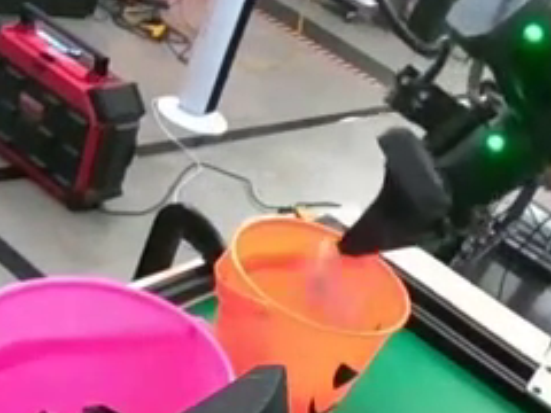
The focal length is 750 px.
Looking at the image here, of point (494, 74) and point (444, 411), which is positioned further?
point (444, 411)

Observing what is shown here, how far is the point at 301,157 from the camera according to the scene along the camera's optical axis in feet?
10.82

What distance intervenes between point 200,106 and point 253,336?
9.026ft

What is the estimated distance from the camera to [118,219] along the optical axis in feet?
7.76

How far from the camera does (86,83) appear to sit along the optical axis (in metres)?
2.15

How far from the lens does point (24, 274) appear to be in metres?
1.99

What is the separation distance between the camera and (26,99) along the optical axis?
2.29 m

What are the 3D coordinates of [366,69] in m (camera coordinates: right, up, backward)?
(0.600, 0.876, -4.872)

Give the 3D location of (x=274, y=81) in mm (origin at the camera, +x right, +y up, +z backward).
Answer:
(10, 654, -4052)

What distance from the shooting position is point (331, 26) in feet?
17.63

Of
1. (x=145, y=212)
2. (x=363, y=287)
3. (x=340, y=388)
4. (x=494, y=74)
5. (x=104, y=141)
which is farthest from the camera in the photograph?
(x=145, y=212)

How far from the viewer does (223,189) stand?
2783 millimetres

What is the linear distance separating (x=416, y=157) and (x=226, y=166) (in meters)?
2.54

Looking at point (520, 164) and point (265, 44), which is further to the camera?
point (265, 44)

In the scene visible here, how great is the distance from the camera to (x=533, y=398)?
2.275ft

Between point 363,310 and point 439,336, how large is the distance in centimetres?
17.2

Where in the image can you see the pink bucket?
[70, 407]

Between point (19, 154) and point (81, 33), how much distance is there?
140.5cm
